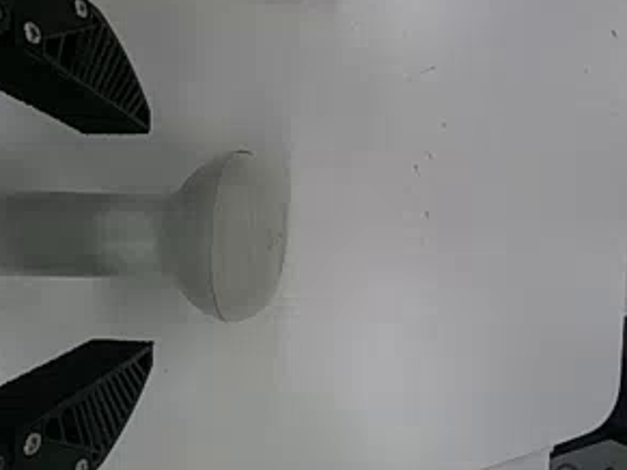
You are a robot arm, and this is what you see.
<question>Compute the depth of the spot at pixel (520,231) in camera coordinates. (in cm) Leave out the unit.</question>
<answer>32.7</answer>
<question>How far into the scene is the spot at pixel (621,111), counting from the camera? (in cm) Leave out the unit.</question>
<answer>37.0</answer>
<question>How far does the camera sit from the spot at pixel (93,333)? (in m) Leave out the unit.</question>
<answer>0.210</answer>
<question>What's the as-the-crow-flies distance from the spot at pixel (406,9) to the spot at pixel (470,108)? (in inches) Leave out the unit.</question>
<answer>2.9</answer>
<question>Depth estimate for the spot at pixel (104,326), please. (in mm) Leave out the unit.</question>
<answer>211</answer>
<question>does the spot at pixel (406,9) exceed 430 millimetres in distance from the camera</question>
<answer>no</answer>
